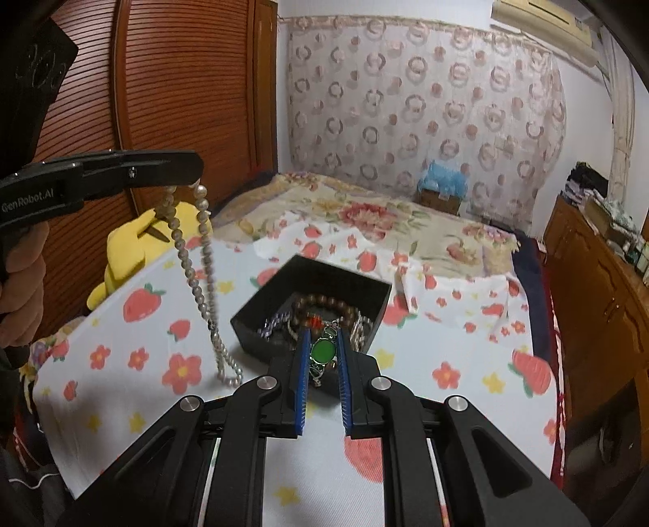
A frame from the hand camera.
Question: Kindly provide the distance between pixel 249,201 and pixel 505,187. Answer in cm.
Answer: 180.0

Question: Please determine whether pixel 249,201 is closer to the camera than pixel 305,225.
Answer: no

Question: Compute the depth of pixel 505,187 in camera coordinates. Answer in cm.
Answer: 144.9

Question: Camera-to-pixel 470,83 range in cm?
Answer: 116.1

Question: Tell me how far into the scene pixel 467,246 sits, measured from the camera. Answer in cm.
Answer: 97.5

